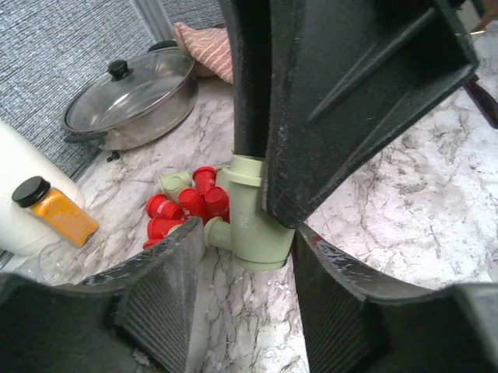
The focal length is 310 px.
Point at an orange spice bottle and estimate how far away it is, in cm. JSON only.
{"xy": [35, 194], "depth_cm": 37.0}
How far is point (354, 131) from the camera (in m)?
0.106
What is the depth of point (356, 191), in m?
0.354
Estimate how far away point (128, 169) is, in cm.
53.1
